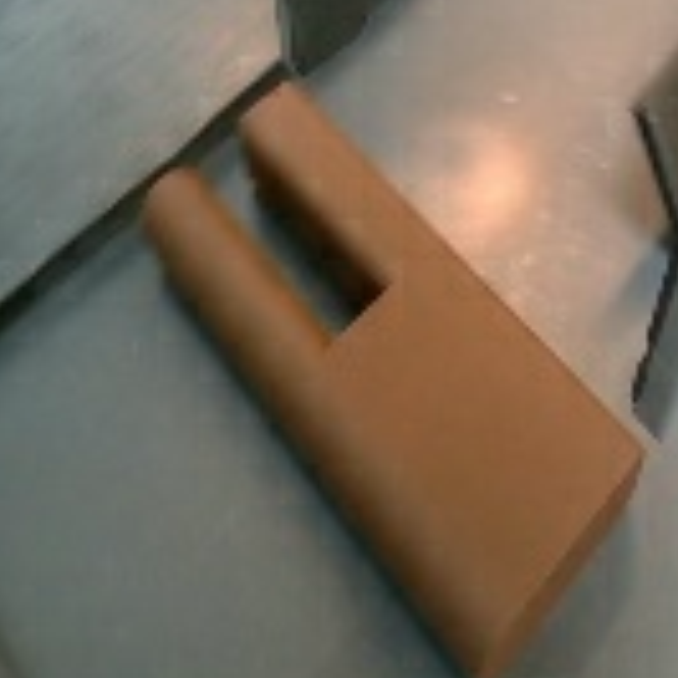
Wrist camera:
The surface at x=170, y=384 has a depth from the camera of 25 cm.
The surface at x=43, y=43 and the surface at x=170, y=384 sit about 9 cm from each other.
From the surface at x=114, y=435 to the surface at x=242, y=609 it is 6 cm.
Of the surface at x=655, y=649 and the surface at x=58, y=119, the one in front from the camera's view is the surface at x=655, y=649.
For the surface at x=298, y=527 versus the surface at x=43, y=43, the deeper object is the surface at x=43, y=43.
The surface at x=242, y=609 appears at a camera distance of 22 cm.
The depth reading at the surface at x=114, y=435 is 24 cm.
